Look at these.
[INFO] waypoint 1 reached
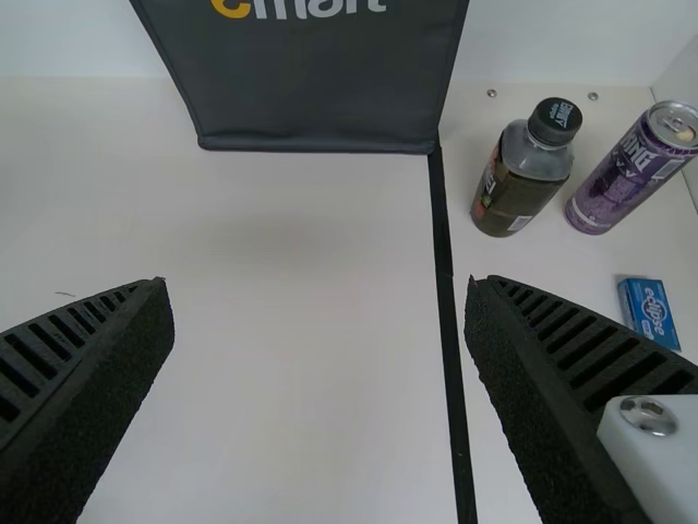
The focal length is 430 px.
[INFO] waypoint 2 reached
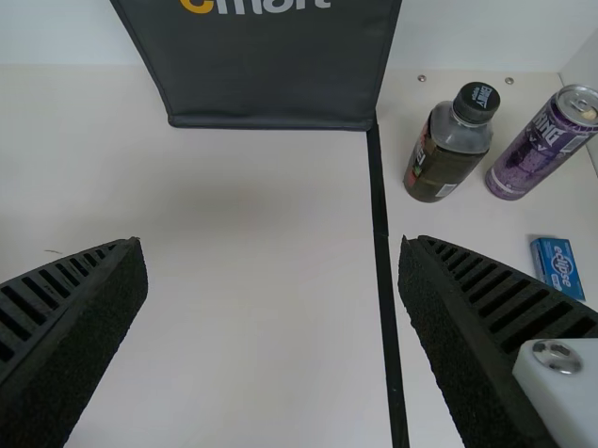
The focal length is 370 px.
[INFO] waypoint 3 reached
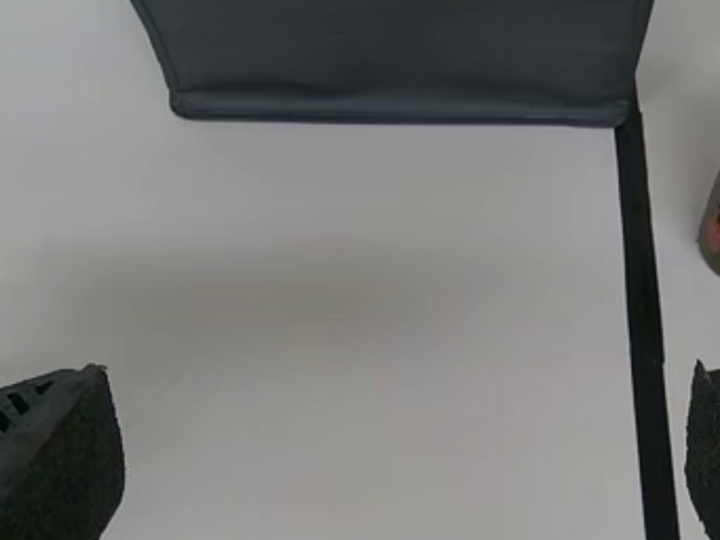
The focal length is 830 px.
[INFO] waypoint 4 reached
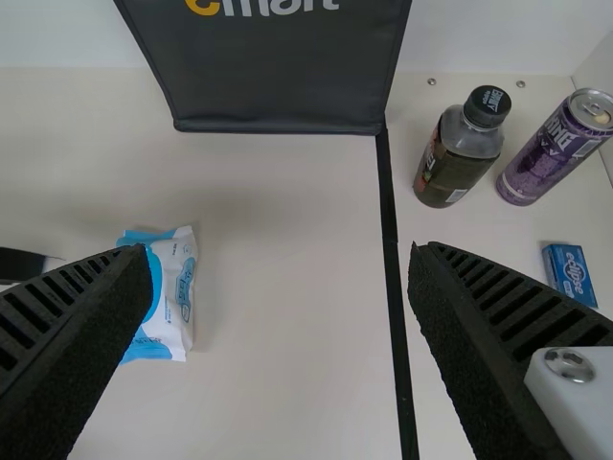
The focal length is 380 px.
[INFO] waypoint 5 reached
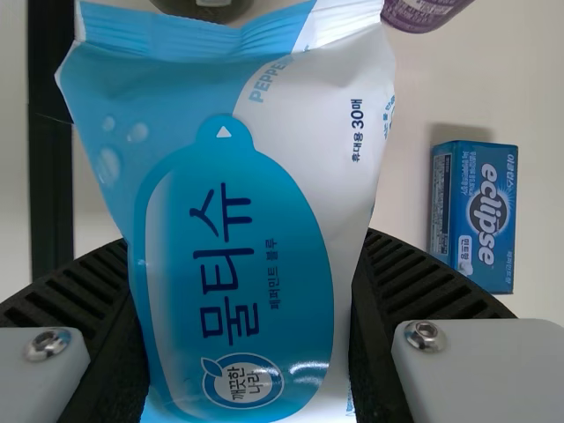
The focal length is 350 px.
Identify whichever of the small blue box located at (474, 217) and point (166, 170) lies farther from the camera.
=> the small blue box located at (474, 217)
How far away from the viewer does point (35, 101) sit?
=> ~0.15 m
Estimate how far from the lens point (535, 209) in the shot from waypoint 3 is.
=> ~0.51 m
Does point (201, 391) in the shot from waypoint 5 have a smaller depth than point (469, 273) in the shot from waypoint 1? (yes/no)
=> yes
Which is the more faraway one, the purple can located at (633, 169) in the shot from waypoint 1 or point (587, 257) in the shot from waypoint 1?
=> point (587, 257) in the shot from waypoint 1
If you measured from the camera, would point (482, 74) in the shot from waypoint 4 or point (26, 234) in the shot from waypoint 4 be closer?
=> point (26, 234) in the shot from waypoint 4
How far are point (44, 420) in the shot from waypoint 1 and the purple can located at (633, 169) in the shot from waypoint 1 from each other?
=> ~0.47 m
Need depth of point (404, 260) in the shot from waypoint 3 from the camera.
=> ~0.50 m
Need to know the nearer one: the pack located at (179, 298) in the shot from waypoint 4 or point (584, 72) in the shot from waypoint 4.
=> the pack located at (179, 298) in the shot from waypoint 4
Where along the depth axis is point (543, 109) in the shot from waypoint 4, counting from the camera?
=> ~0.57 m
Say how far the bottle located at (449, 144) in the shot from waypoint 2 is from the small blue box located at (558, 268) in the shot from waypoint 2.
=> ~0.21 m
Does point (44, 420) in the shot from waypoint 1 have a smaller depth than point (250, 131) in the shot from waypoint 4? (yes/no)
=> yes
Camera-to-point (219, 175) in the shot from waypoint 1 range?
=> ~0.52 m
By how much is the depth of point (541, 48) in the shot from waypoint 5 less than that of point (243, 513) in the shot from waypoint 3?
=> 0.23 m
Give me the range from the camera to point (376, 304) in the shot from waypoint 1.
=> ~0.46 m
